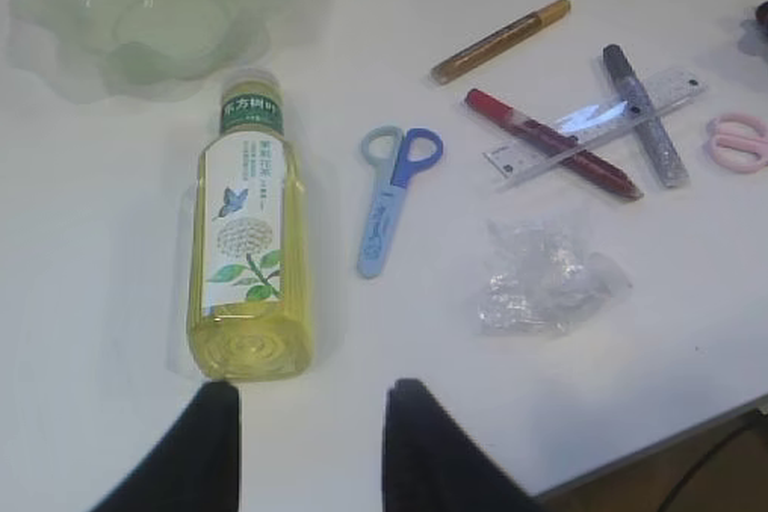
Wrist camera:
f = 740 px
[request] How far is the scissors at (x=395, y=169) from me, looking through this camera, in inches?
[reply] About 18.7 in
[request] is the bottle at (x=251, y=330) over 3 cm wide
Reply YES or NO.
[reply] YES
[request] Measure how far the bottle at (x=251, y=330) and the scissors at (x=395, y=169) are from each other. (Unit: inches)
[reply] About 6.7 in
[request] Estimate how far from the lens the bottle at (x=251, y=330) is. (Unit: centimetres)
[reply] About 35.8 cm
